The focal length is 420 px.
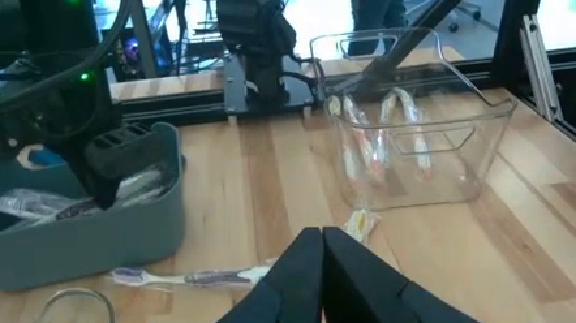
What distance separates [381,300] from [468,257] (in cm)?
34.8

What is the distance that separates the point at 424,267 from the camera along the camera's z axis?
1.208 ft

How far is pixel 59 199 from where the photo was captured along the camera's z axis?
1.411 feet

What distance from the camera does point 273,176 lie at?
49.5 centimetres

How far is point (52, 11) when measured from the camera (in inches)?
12.09

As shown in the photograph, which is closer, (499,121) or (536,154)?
(499,121)

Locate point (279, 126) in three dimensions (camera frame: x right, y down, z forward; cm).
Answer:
(-1.2, -4.8, 59.2)

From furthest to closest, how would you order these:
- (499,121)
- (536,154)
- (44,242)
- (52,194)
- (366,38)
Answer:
1. (366,38)
2. (536,154)
3. (52,194)
4. (499,121)
5. (44,242)

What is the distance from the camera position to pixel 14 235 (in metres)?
0.330

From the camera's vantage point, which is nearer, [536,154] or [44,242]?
[44,242]

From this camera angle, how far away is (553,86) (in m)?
0.568

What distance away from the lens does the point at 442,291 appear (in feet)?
1.134

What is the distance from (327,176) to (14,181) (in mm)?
336

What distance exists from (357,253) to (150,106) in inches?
23.84

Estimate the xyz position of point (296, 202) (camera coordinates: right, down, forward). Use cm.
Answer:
(0.9, 4.4, 45.4)

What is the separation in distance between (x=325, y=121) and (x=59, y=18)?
0.362m

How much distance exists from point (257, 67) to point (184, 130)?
0.137 m

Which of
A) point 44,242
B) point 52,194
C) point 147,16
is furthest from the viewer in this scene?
point 147,16

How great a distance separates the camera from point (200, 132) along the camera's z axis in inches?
23.52

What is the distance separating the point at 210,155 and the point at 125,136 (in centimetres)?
22.1

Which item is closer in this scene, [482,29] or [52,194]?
[52,194]

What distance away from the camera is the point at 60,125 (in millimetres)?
320

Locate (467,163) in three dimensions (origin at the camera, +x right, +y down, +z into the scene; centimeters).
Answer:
(17.3, 0.2, 40.7)
